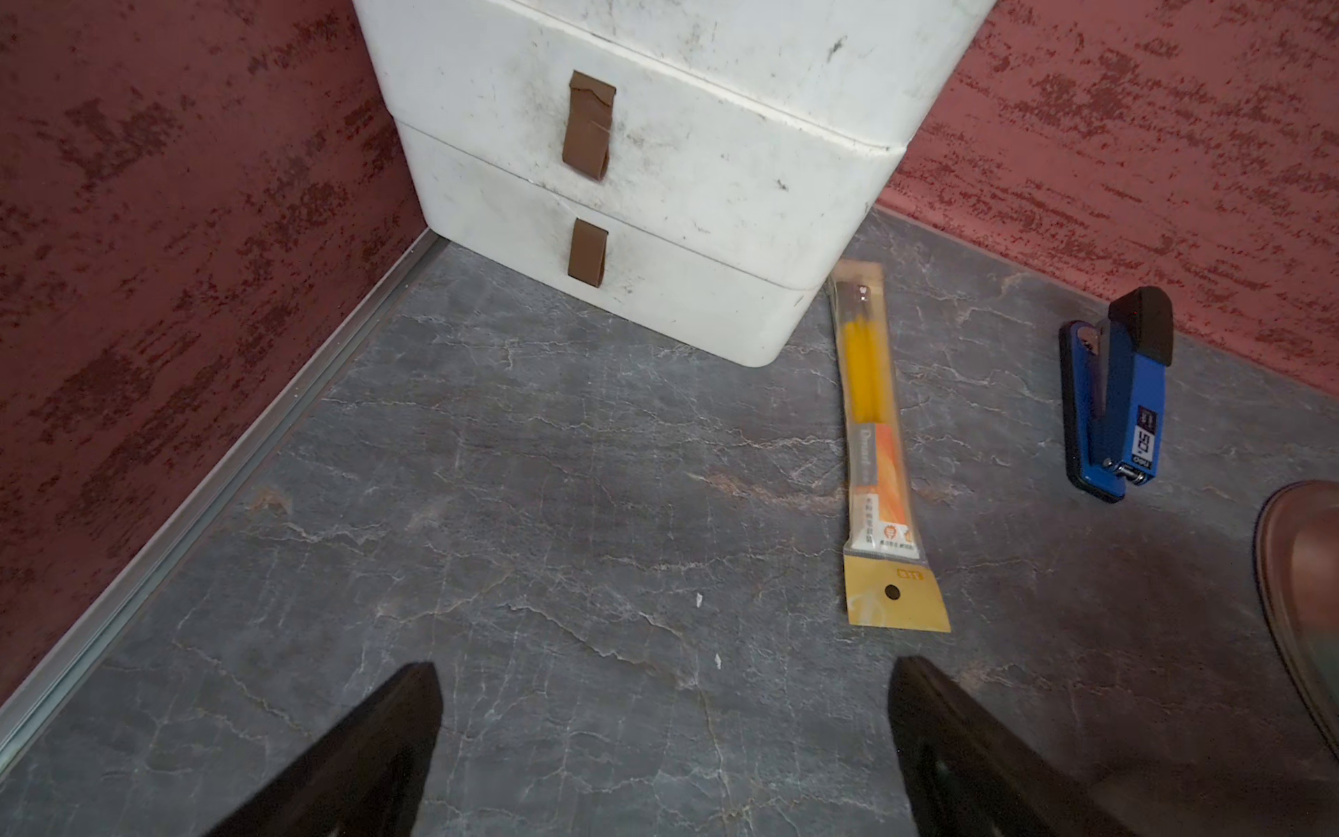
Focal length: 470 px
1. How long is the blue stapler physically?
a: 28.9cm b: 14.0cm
b
